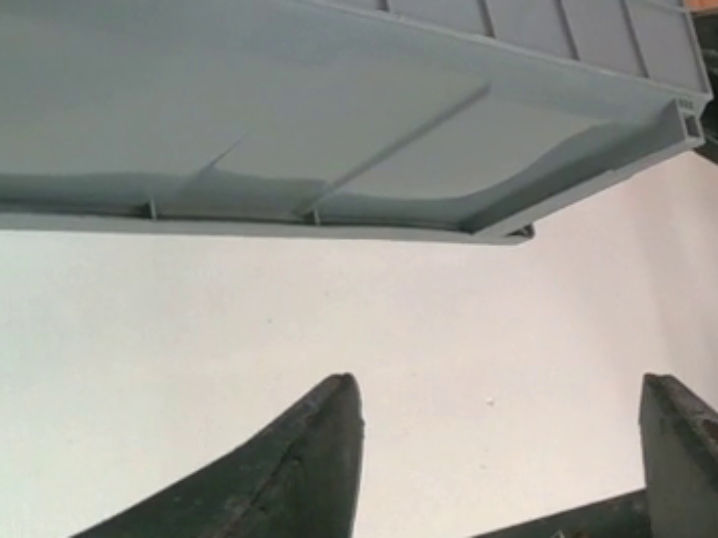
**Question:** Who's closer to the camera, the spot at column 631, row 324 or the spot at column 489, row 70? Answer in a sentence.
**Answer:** Between the spot at column 631, row 324 and the spot at column 489, row 70, the one more in the foreground is the spot at column 489, row 70.

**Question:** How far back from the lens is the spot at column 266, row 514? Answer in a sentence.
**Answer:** The image puts the spot at column 266, row 514 at a depth of 9.4 cm.

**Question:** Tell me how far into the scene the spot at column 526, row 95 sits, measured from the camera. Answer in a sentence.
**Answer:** The distance between the lens and the spot at column 526, row 95 is 36.5 cm.

